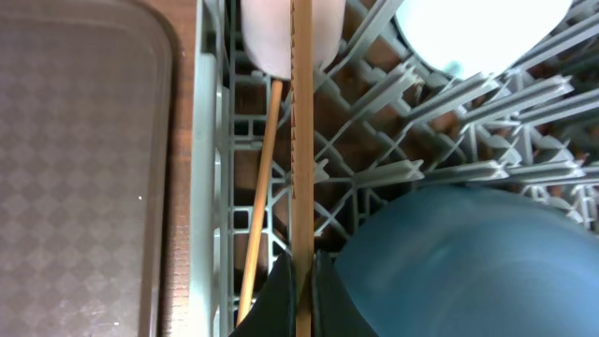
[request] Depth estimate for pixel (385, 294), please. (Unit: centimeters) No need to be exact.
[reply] 15 centimeters
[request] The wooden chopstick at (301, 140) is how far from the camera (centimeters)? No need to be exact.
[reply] 9 centimeters
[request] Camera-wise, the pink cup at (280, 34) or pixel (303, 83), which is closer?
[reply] pixel (303, 83)
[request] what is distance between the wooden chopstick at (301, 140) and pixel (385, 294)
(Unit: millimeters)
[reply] 103 millimeters
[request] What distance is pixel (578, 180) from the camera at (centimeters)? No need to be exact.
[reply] 27 centimeters
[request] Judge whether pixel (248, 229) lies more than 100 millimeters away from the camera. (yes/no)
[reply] yes
